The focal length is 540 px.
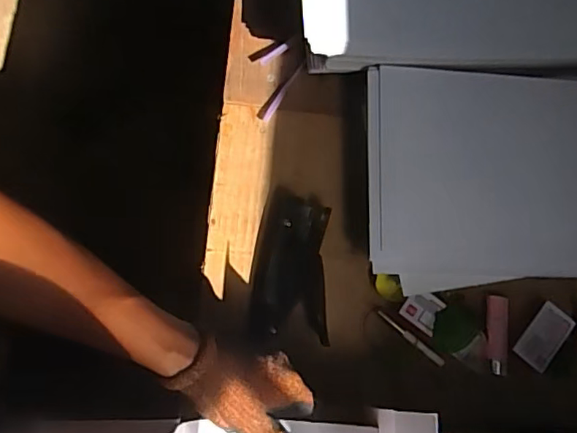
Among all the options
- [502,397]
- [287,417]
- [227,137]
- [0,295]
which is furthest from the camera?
[227,137]

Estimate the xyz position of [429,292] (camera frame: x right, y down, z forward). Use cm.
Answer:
(14.4, 7.7, 55.3)

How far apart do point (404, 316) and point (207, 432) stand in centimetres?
24.0

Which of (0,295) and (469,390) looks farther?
(469,390)

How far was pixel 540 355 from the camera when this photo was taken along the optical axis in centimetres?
55.5

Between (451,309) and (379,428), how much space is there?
17.6 cm

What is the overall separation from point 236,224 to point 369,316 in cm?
17.1

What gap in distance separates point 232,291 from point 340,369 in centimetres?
14.1

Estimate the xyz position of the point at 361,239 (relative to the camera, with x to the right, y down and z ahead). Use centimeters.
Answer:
(7.8, 2.5, 58.1)

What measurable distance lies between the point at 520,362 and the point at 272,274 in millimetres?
268

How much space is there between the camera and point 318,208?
567 mm

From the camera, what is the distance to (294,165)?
62.1 centimetres

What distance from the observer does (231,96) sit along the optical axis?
624mm

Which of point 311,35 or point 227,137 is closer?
point 311,35

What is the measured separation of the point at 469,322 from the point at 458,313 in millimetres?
16

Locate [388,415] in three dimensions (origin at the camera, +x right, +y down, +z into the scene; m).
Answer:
(0.079, 0.157, 0.428)

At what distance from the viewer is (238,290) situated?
1.852ft

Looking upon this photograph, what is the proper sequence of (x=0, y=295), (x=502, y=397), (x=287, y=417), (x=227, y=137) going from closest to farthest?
1. (x=0, y=295)
2. (x=287, y=417)
3. (x=502, y=397)
4. (x=227, y=137)

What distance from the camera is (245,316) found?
547mm

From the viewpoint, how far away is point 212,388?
0.401 meters

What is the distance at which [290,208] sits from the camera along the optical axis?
569 mm

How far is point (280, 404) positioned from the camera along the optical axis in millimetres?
418

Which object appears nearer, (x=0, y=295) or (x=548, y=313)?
(x=0, y=295)
